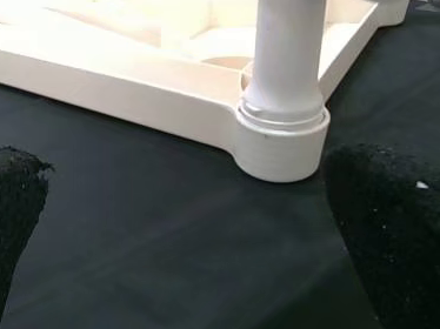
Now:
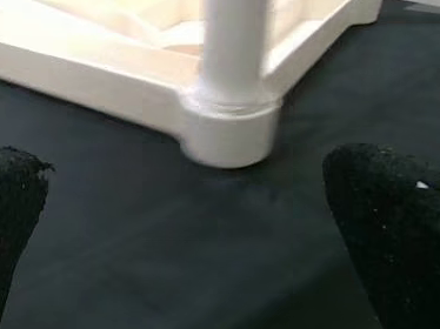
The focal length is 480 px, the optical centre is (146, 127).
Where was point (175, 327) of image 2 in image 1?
out of view
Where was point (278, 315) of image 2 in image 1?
[280, 326]
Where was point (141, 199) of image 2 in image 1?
[151, 211]
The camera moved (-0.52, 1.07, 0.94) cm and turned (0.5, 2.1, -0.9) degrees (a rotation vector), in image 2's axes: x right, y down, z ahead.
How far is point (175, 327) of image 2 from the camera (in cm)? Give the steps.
In image 1: out of view, so can't triangulate
Depth ≈ 18.3 cm
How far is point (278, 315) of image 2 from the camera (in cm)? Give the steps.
In image 1: (280, 326)
Lens distortion: small
With the camera's turn undone = (280, 326) rotated by (-0.5, -2.1, 0.9) degrees = (259, 331)
Disparity in x = 259 − 278 = -19 px
Pixels from centre = 259 − 146 = 113 px
Depth = (focal length × move right − pixels from centre × move ahead) ÷ disparity = (480 × (-0.52) − 113 × 0.94) ÷ (-19) = (-249.6 − 106.22) ÷ (-19) = -355.82 ÷ (-19) = 18.7 cm
